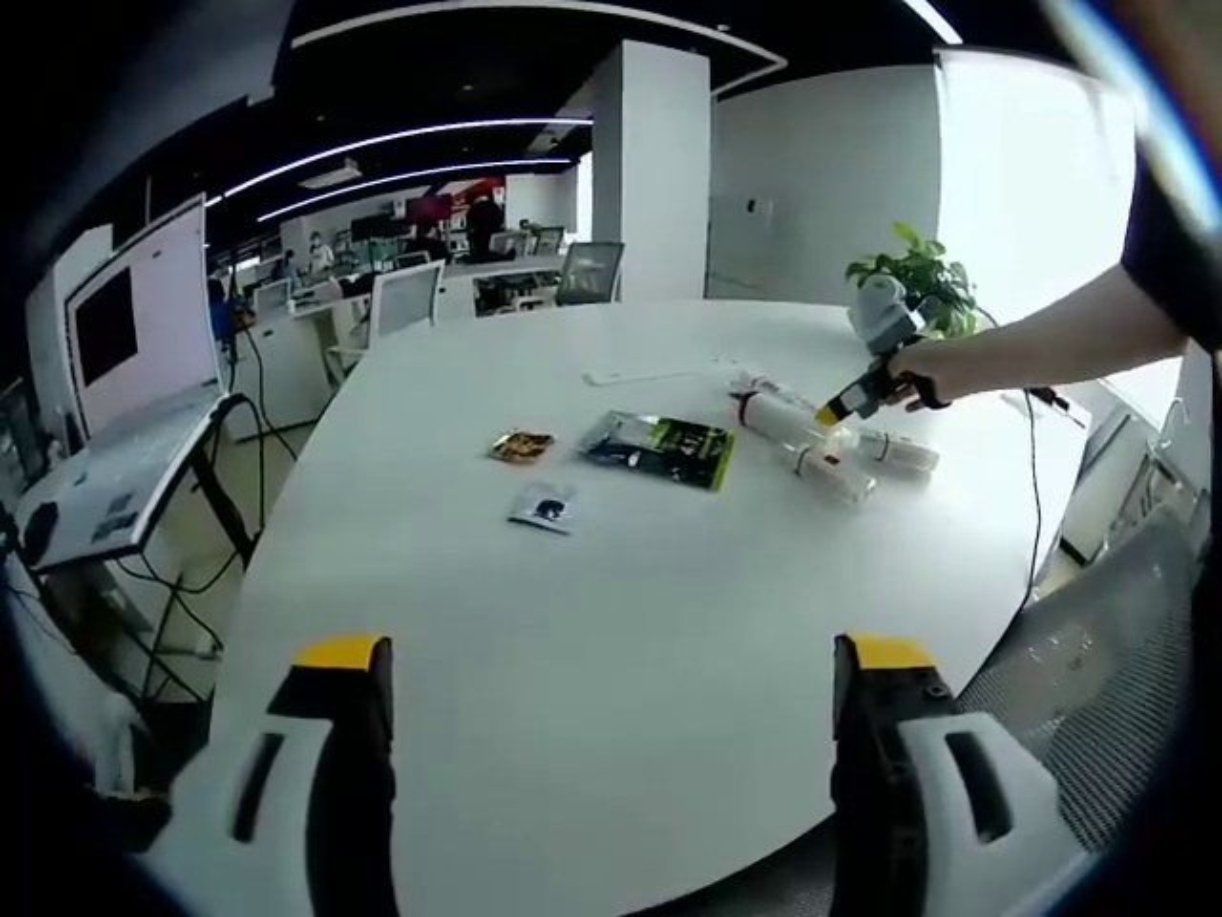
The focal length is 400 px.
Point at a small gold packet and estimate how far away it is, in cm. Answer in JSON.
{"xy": [516, 446], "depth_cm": 44.3}
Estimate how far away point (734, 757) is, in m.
0.171
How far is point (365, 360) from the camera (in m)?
0.770
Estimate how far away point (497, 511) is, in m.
0.352
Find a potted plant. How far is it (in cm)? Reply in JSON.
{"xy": [921, 268], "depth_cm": 71.9}
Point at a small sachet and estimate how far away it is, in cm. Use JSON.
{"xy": [548, 507], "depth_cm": 35.6}
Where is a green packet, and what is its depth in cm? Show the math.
Pixel: (659, 447)
Edges: (593, 429), (728, 462)
Apparent span = √((728 − 593)² + (462 − 429)²) = 139 px
Actual span ≈ 16.0 cm
Depth = focal length × actual span / apparent span = 400 × 16.0 / 139 = 46.0 cm
